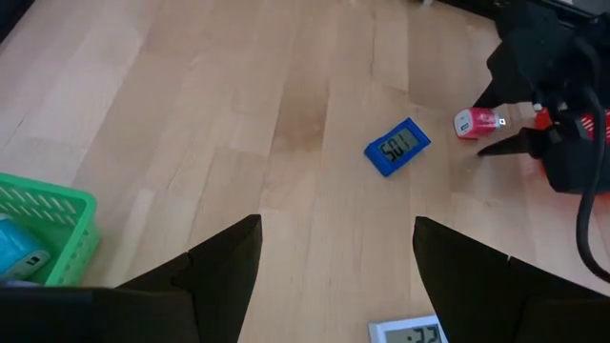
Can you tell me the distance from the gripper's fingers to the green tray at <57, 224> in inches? 8.3 inches
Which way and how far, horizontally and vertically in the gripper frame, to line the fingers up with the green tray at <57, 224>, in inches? left by 7.2 inches; down by 1.9 inches
